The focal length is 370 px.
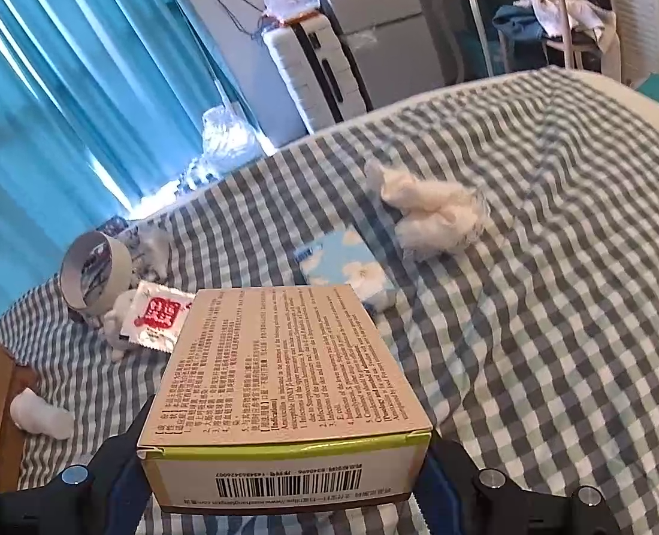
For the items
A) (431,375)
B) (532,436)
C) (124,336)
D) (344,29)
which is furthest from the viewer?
(344,29)

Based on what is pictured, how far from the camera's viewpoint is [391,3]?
50.27 inches

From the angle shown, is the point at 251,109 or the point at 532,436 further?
the point at 251,109

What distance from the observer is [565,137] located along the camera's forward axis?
0.957ft

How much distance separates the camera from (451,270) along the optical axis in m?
0.253

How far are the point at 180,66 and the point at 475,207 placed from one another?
6.283 feet

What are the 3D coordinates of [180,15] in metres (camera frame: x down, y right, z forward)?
(-1.312, -0.692, 1.458)

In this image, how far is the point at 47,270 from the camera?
3.726 ft

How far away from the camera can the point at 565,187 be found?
0.262m

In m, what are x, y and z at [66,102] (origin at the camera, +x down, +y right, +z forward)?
(-0.953, -1.366, 1.487)

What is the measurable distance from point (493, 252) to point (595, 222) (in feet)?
0.306

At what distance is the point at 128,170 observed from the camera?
1860 millimetres

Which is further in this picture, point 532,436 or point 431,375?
point 431,375

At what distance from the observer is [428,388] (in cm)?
20.3

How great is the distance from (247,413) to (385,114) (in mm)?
412

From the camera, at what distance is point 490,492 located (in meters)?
0.067

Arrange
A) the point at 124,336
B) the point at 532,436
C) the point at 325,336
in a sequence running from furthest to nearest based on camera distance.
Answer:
the point at 124,336
the point at 532,436
the point at 325,336

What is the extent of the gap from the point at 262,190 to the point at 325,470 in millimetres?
325

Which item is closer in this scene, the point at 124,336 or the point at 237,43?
the point at 124,336

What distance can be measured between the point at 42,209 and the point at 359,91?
153.2 centimetres

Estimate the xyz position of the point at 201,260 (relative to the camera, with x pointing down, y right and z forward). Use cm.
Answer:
(-0.9, -12.8, 35.9)

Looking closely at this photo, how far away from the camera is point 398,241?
0.263 m

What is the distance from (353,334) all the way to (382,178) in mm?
162
